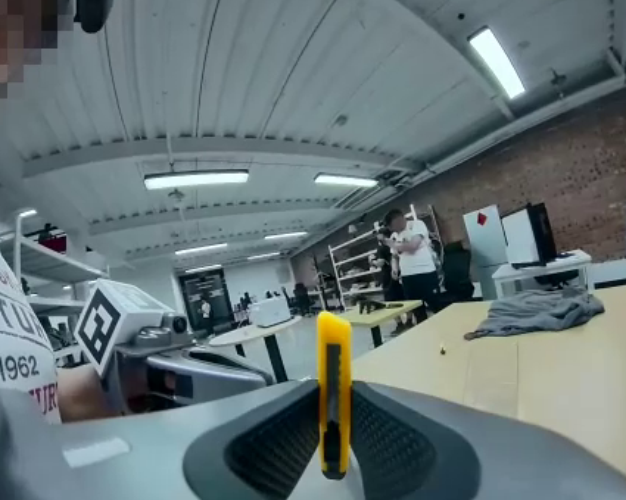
> distance camera the surface at (277, 115)
243 cm.
> What's the camera's distance to the surface at (156, 186)?
239 cm.
> How far into the scene is the surface at (287, 315), counting from the camera?
243 cm.
